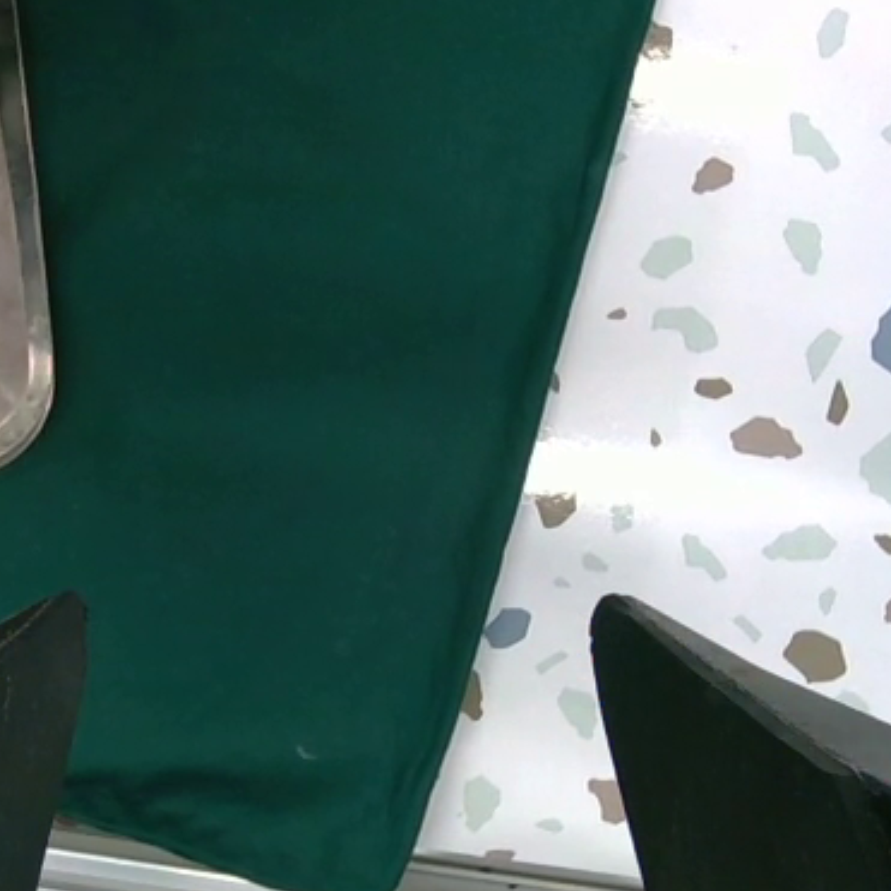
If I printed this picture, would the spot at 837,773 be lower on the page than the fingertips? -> yes
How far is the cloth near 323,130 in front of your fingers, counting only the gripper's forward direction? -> 6.2 inches
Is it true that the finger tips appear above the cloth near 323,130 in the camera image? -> no
